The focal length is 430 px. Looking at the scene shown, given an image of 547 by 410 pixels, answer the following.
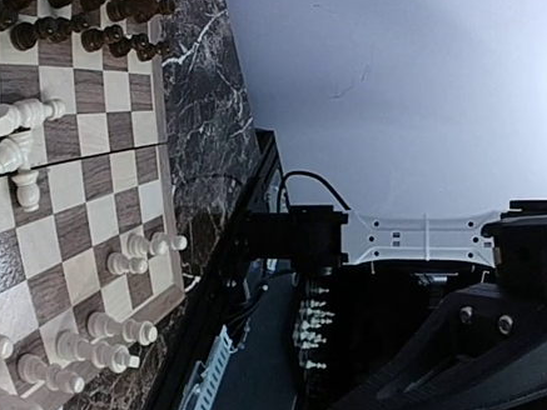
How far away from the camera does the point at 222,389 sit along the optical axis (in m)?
0.50

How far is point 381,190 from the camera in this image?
752 mm

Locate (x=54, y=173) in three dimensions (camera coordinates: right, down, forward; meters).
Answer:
(-0.130, -0.019, 0.232)

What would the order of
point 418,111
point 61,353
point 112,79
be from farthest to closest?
point 418,111
point 112,79
point 61,353

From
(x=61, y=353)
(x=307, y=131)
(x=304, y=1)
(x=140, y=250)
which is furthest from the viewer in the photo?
(x=307, y=131)

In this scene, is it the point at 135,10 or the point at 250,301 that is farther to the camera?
the point at 250,301

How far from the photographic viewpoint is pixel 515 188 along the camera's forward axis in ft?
2.23

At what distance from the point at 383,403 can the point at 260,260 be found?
20.55 inches

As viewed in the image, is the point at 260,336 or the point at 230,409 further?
the point at 260,336

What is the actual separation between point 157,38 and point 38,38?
154mm

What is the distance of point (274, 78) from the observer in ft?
2.18

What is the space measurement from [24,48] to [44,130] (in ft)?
0.16

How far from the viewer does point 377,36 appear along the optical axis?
1.922 ft

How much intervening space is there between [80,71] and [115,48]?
0.04 metres

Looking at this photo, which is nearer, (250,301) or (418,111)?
(250,301)

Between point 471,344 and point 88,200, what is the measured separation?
0.24m

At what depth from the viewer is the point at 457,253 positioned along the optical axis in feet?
1.46

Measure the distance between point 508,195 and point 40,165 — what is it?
2.383ft

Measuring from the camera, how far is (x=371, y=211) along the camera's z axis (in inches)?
30.89

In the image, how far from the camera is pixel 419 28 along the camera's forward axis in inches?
22.08

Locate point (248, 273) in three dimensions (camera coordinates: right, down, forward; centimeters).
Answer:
(-3.5, 9.3, 58.4)

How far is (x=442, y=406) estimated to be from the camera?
0.10 metres

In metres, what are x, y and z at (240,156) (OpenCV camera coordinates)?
(-0.045, -0.066, 0.591)
